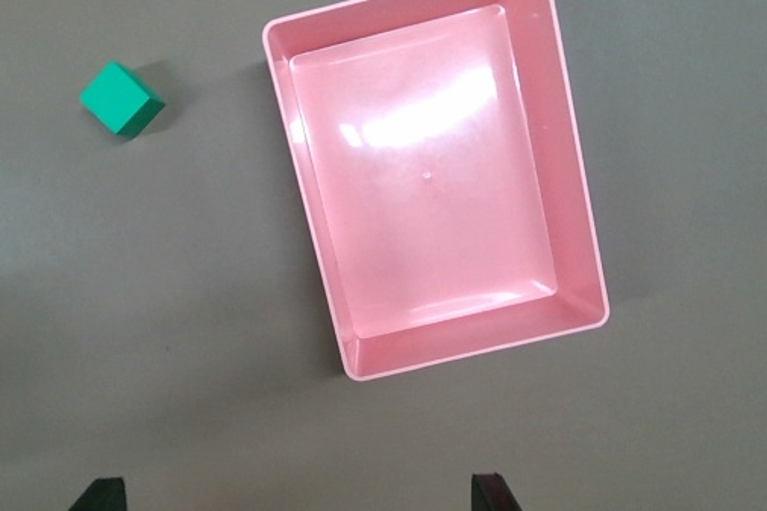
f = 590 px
<question>The pink bin at (472, 346), relative to the gripper: left side or right side?</question>
<answer>right</answer>
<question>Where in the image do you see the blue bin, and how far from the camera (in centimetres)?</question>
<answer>No blue bin visible</answer>
